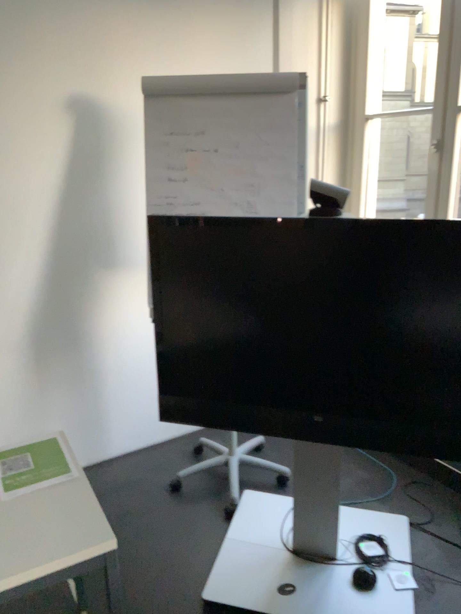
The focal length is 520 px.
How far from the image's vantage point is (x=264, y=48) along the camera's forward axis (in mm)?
2789

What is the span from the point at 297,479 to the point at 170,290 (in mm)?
900

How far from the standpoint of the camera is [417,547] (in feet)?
7.07

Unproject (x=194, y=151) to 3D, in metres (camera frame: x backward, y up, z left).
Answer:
(-2.30, 0.67, 0.16)

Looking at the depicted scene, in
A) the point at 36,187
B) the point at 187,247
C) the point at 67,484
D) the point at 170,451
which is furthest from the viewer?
the point at 170,451

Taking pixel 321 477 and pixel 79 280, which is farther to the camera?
pixel 79 280

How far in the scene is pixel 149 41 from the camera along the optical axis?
2.47 metres

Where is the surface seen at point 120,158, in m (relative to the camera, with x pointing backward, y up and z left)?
(-2.54, 0.70, 0.54)

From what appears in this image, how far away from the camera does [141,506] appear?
96.3 inches

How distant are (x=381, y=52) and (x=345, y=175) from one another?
81 cm

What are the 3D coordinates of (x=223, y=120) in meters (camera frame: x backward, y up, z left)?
(-2.28, 0.80, 0.03)

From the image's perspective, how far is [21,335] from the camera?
2.45 meters

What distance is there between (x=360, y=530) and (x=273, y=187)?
1.54m

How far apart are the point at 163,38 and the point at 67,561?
2.30 m

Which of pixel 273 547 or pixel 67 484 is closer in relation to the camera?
pixel 67 484

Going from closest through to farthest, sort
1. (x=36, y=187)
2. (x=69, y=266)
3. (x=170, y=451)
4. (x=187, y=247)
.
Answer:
(x=187, y=247), (x=36, y=187), (x=69, y=266), (x=170, y=451)

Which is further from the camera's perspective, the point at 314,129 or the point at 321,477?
the point at 314,129

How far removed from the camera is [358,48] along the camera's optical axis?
9.84 ft

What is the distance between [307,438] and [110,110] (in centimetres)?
175

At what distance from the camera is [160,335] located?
6.63 ft

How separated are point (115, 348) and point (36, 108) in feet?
4.02

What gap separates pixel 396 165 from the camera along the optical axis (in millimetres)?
3498

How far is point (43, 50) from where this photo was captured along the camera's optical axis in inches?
88.2
